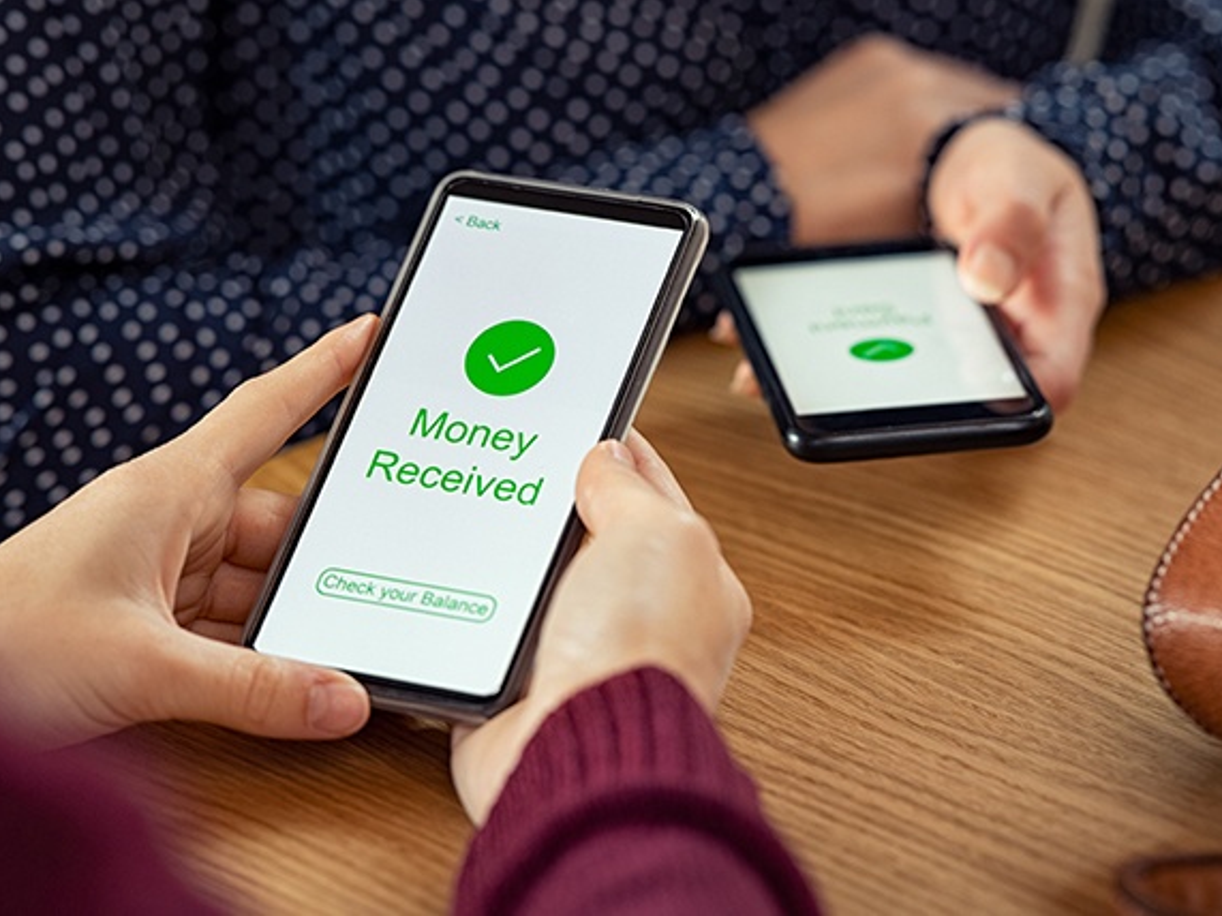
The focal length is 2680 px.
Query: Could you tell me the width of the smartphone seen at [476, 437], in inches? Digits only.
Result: 2.7
